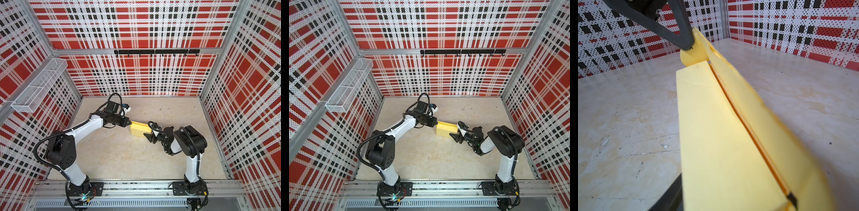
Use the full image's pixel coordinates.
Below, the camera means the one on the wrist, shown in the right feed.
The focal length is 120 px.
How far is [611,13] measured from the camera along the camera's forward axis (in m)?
0.488

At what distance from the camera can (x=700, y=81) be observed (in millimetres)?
117

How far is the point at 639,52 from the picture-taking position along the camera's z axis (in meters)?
0.582

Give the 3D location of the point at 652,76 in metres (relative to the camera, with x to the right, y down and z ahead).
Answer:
(-0.220, -0.094, 0.421)

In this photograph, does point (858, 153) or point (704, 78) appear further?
point (858, 153)

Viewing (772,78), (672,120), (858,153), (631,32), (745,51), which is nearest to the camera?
(858,153)

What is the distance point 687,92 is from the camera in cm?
10.9

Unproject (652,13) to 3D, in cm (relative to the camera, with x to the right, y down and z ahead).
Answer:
(-7.6, -10.0, 14.3)

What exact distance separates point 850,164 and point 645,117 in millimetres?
345

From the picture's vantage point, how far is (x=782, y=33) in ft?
1.507

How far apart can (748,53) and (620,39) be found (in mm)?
541

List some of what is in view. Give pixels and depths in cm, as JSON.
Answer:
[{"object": "box", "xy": [719, 136], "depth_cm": 7.0}]

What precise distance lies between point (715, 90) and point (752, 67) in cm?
30.1

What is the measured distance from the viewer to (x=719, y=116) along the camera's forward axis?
0.264 ft

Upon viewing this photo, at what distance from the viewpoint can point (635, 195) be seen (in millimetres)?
157

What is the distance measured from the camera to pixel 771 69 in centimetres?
34.1

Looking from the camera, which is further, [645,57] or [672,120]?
[645,57]
